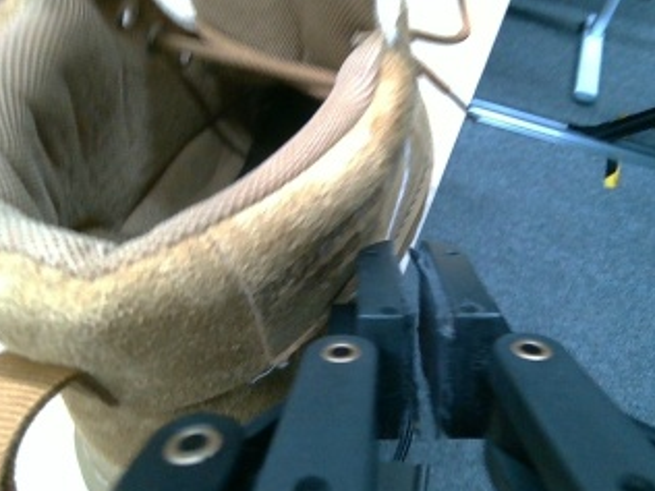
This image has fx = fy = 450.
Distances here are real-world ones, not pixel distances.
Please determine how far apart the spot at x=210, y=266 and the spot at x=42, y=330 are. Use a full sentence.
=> The vector from the spot at x=210, y=266 to the spot at x=42, y=330 has a length of 1.0 inches.
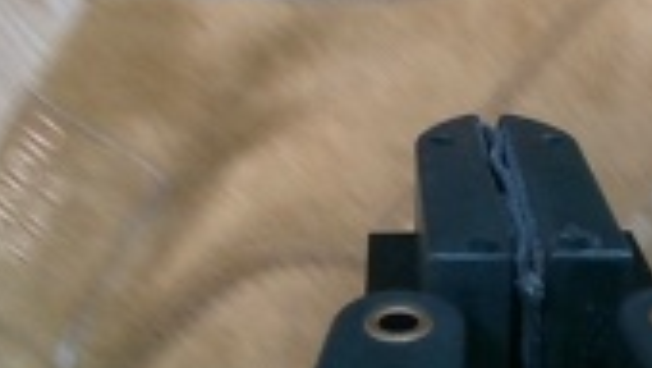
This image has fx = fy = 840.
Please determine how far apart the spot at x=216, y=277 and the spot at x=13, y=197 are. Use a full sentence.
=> The vector from the spot at x=216, y=277 to the spot at x=13, y=197 has a length of 1.5 inches.
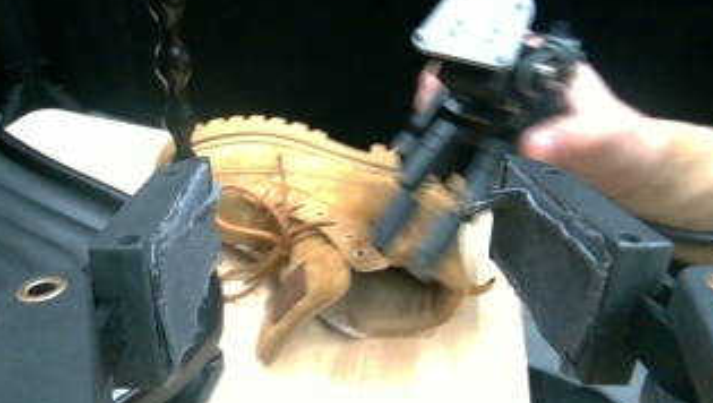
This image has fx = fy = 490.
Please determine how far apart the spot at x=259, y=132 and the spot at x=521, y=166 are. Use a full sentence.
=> The vector from the spot at x=259, y=132 to the spot at x=521, y=166 has a length of 12.9 inches.
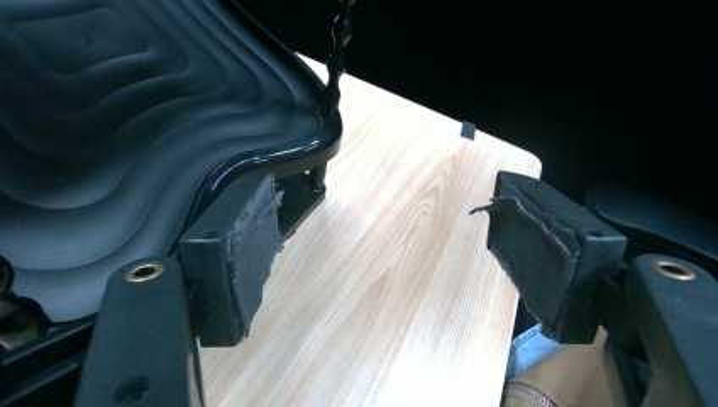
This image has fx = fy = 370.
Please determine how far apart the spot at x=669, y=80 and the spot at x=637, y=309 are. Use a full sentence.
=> The vector from the spot at x=669, y=80 to the spot at x=637, y=309 has a length of 36.8 inches.
